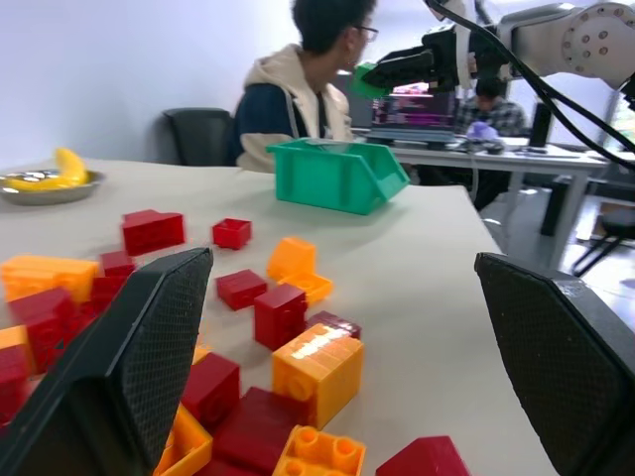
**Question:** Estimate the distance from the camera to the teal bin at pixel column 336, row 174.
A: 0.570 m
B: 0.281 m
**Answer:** A

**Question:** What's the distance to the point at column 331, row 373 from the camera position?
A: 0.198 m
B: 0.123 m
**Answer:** A

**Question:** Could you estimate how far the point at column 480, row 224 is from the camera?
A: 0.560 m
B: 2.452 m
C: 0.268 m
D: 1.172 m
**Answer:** A

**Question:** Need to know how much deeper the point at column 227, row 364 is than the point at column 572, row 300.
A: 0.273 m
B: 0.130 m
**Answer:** B

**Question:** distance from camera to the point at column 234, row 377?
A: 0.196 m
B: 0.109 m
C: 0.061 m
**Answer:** A

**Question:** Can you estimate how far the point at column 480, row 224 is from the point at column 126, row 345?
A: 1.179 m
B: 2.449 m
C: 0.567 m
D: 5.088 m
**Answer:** C

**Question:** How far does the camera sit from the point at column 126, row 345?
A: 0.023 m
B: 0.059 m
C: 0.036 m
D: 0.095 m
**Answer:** B

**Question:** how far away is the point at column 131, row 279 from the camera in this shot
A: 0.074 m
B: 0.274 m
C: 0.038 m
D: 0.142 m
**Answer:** A

